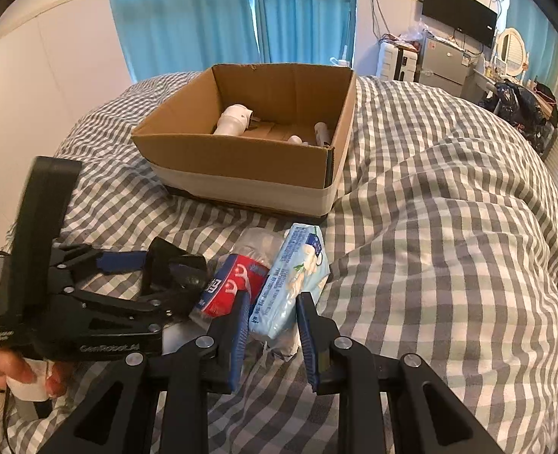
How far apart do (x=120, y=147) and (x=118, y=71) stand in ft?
2.237

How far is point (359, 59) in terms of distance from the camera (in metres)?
1.649

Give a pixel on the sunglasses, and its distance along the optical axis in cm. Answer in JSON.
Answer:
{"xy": [183, 271], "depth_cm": 16.5}

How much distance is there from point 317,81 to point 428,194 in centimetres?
20.8

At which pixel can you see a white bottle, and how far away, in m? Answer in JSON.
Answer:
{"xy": [236, 121], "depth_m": 0.314}

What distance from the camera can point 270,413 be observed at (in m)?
0.097

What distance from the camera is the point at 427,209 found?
0.162 metres

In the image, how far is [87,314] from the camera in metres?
0.090

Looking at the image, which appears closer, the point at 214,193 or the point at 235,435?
the point at 235,435

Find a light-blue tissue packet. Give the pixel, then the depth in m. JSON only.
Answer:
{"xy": [293, 279], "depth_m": 0.118}

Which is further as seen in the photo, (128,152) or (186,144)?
(128,152)

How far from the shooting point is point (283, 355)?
0.402ft

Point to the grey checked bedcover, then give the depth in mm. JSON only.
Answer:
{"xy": [425, 248], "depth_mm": 140}

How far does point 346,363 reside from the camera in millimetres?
64

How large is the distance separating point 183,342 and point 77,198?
9.25 inches

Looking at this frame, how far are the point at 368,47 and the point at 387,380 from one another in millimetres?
2347

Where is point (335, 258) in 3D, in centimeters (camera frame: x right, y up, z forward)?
(4.9, -2.7, 19.7)

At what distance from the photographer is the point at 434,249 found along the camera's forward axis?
13.6cm

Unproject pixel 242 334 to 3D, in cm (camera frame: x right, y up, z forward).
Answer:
(-1.5, -4.4, 8.7)

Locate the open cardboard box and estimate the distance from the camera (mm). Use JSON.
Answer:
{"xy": [243, 165], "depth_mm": 195}

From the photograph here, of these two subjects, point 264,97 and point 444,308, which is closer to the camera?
point 444,308

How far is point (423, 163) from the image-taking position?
0.216 m

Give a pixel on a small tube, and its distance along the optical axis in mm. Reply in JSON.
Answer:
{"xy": [323, 132], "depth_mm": 301}
